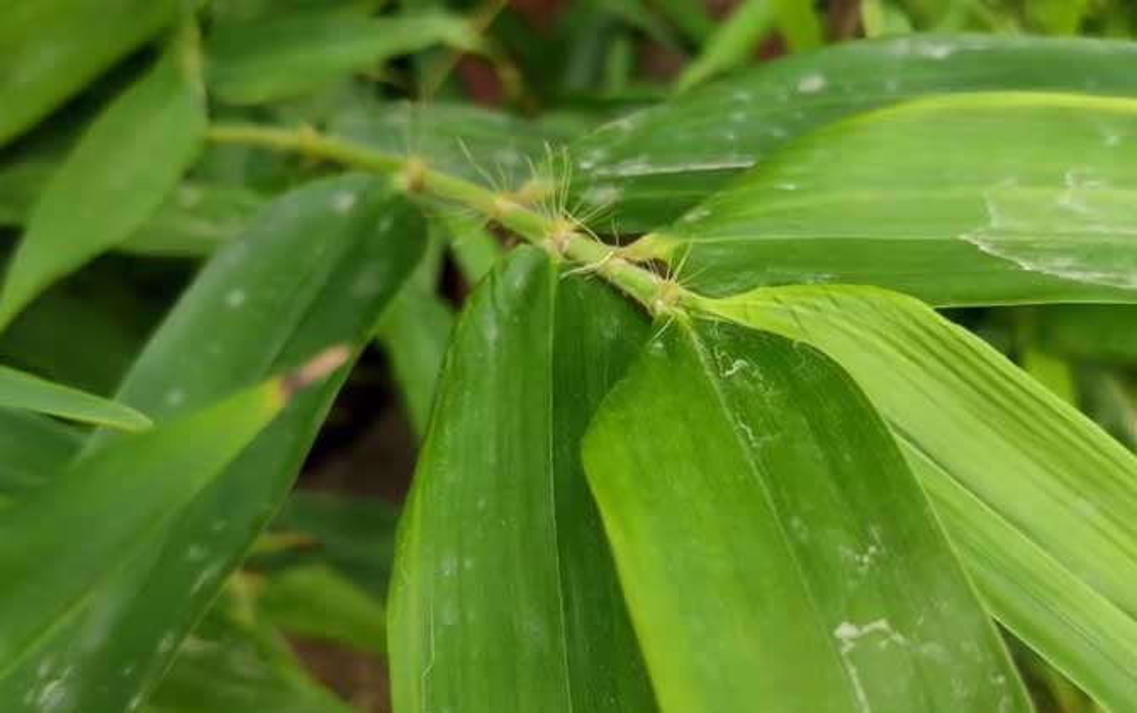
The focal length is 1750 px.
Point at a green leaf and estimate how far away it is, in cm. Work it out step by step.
Pixel: (316, 50)
Edge pixels: (211, 67), (469, 26)
Size in the image = √((469 − 211)² + (67 − 26)²) = 261 px
Actual size ≈ 5.2 cm
Depth = focal length × actual size ÷ size in the image = 1750 × 5.2 ÷ 261 = 34.9 cm
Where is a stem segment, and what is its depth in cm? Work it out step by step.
Pixel: (472, 199)
Edge pixels: (214, 124), (686, 294)
Size in the image = √((686 − 214)² + (294 − 124)²) = 502 px
Actual size ≈ 7.5 cm
Depth = focal length × actual size ÷ size in the image = 1750 × 7.5 ÷ 502 = 26.1 cm
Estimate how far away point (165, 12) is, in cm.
31.1
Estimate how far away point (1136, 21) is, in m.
0.294
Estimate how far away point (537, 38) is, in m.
0.446
